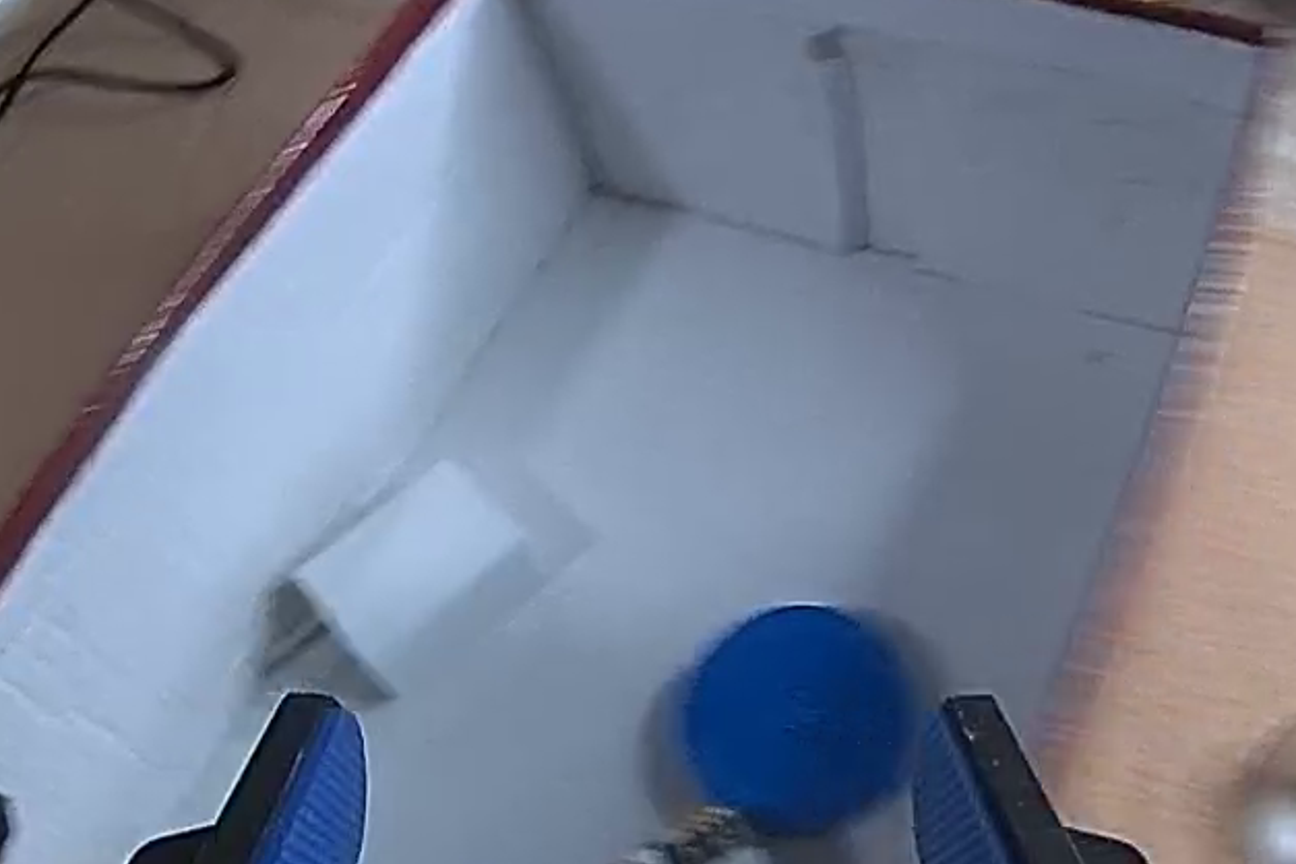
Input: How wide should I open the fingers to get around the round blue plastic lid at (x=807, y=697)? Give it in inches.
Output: ~1.9in.
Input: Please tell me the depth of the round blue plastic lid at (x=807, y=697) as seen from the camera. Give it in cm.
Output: ~26.2cm.
